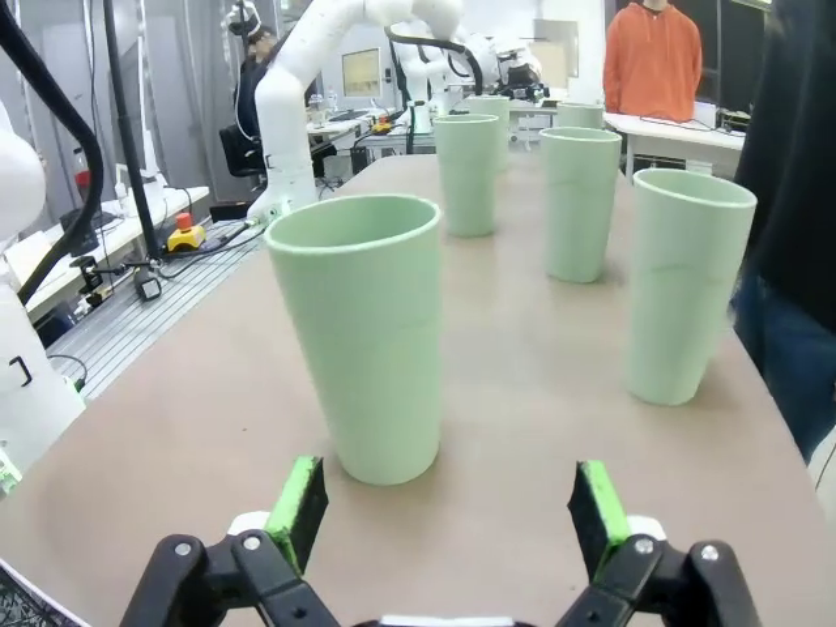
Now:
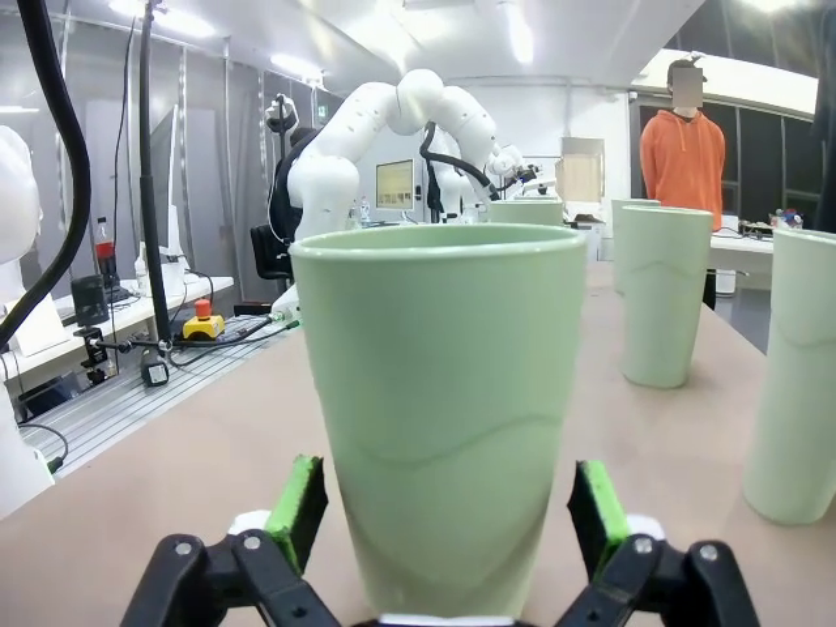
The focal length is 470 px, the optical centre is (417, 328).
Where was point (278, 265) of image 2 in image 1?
[249, 163]
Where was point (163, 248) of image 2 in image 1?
[142, 171]
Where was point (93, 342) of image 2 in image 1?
[89, 270]
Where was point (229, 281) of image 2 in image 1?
[204, 190]
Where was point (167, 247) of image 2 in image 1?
[145, 169]
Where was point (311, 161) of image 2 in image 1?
[274, 81]
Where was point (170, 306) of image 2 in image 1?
[155, 224]
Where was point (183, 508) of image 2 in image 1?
[200, 401]
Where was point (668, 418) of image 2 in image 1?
[577, 311]
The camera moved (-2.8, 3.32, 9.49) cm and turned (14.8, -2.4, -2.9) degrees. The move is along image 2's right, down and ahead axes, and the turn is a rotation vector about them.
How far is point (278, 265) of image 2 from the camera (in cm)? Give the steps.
Same point in image 1: (249, 163)
Lens distortion: too large to triangulate
Depth by eye ≈ 284.4 cm
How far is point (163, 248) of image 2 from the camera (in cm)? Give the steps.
Same point in image 1: (142, 171)
Lens distortion: too large to triangulate
Depth by eye ≈ 105.1 cm
